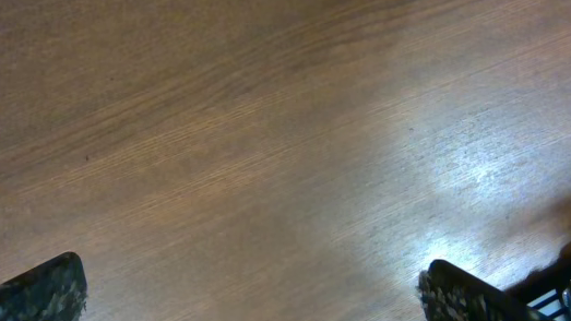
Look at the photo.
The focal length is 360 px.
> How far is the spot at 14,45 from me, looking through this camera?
26.7 cm
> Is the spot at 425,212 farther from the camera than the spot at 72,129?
Yes
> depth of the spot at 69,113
28.3 cm
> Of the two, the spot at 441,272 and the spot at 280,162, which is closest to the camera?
The spot at 441,272
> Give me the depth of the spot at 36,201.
28.5 cm
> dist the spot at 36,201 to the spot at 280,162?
21.3 cm
